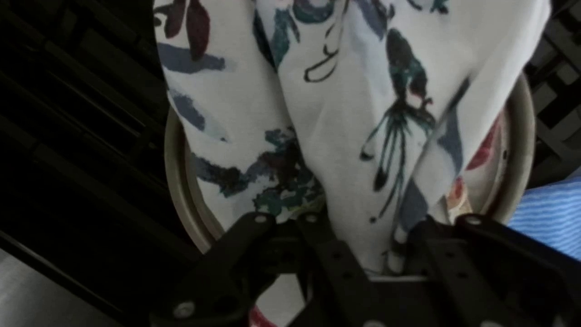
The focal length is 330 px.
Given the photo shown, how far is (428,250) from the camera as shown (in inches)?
4.04

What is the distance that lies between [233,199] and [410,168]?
0.255 ft

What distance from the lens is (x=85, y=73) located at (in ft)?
0.930

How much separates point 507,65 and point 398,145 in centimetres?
4.4

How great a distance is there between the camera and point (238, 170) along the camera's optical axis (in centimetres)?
14.6

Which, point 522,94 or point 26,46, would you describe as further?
point 26,46

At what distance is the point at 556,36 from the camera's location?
245 millimetres

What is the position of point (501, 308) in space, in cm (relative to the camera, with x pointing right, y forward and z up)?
(4.7, 7.5, -3.2)

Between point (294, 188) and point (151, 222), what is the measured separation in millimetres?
226

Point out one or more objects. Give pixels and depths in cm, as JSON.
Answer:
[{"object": "towel", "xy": [345, 114], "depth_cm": 11.7}]

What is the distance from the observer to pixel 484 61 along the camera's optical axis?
0.114 meters

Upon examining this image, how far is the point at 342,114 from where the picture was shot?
0.118m

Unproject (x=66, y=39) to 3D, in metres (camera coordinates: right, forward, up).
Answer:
(-0.187, 0.275, 0.104)

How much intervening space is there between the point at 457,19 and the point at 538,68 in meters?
0.209

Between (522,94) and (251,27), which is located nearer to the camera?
(251,27)

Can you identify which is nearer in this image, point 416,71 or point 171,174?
point 416,71

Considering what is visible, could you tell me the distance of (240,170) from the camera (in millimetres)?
146

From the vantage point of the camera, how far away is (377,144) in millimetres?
115
